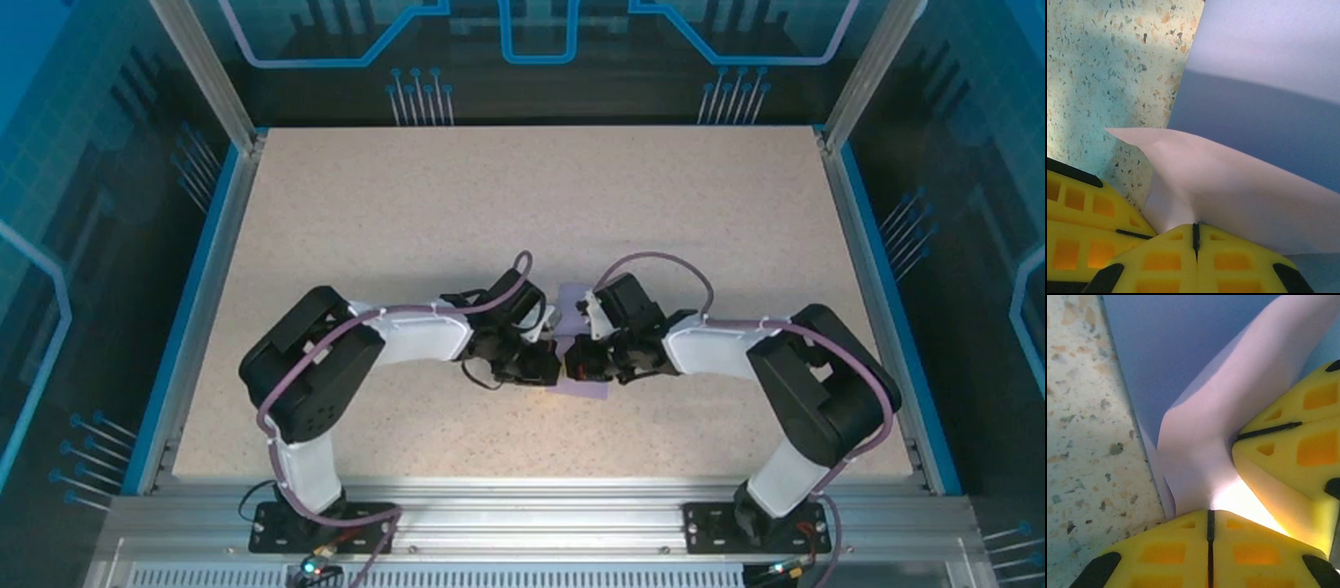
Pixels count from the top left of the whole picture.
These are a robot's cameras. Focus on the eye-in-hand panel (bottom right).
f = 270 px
**Is the sheet at [1214, 432] less than 5.2 centimetres from where the fingers end? (Y/N)**
Y

